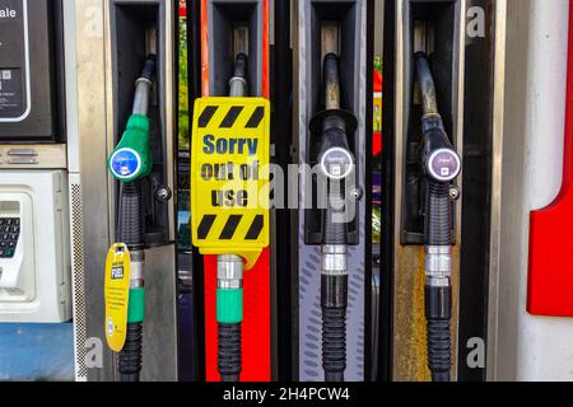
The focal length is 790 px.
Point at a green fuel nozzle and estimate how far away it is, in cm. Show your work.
Position in the image: (135, 134)
Opposite edges: (126, 182), (150, 55)
Size in pixels = √((150 − 126)² + (182 − 55)²) = 129 px
Real size ≈ 20.1 cm
Distance from the camera = focal length × real size / size in pixels = 790 × 20.1 / 129 = 123.1 cm
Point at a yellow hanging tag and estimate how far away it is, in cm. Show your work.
Position in the image: (117, 295)
Opposite edges: (115, 351), (119, 243)
Size in pixels = √((119 − 115)² + (351 − 243)²) = 108 px
Real size ≈ 16.8 cm
Distance from the camera = focal length × real size / size in pixels = 790 × 16.8 / 108 = 122.9 cm
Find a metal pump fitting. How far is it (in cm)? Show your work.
Position in the image: (136, 270)
Opposite edges: (136, 288), (138, 251)
Size in pixels = √((138 − 136)² + (288 − 251)²) = 37 px
Real size ≈ 5.9 cm
Distance from the camera = focal length × real size / size in pixels = 790 × 5.9 / 37 = 126.0 cm
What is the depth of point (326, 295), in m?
1.212
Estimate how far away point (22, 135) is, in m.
1.484
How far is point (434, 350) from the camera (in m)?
1.216
